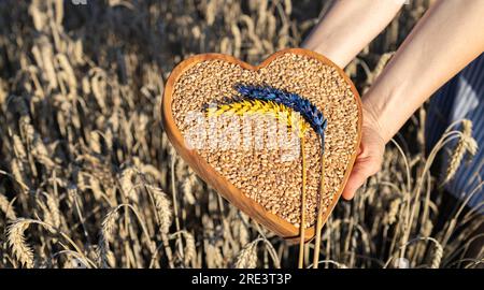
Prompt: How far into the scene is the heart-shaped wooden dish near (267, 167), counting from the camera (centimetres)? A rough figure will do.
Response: around 78 centimetres

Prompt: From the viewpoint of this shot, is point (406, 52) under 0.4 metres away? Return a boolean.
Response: false

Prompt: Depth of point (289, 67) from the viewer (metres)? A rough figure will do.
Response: around 0.85 metres

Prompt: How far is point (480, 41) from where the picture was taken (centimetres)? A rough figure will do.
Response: around 79 centimetres

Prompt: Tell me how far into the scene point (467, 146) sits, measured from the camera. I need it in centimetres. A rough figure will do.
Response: around 87 centimetres

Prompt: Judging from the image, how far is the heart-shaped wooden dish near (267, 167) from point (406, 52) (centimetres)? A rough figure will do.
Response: around 19 centimetres

